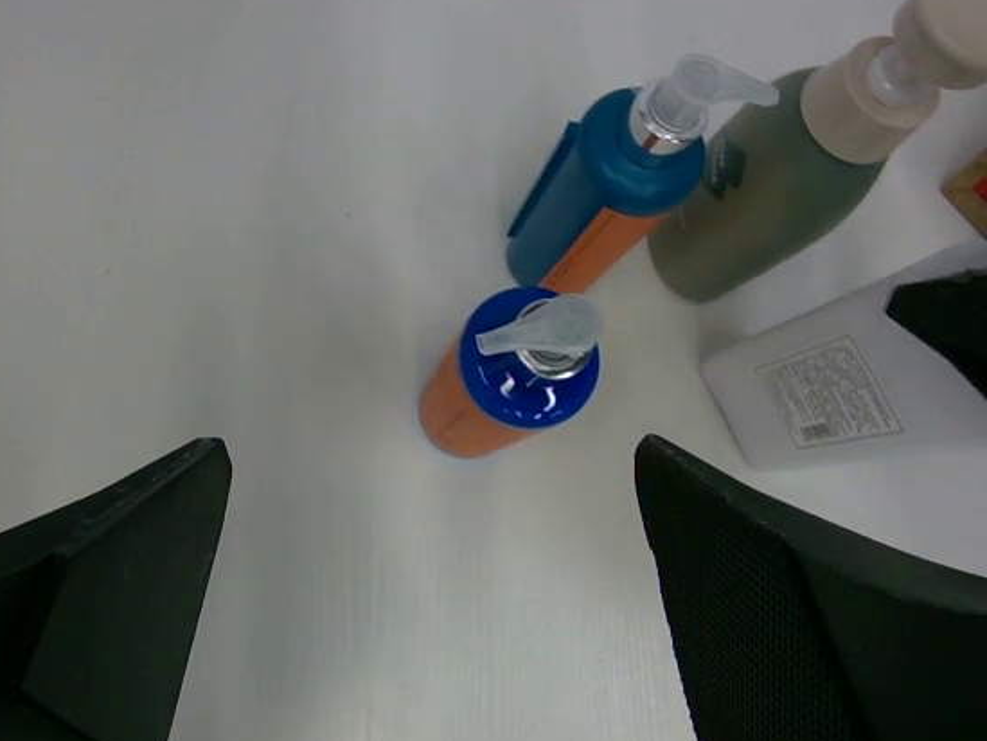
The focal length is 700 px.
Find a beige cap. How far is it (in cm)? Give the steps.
Position in the image: (849, 121)
Endpoints: (831, 65), (902, 141)
Size in the image = √((902 − 831)² + (141 − 65)²) = 104 px
Real size ≈ 4.2 cm
Distance = focal length × real size / size in the image = 700 × 4.2 / 104 = 28.3 cm
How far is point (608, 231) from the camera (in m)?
0.31
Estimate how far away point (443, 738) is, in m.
0.35
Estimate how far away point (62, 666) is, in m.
0.09
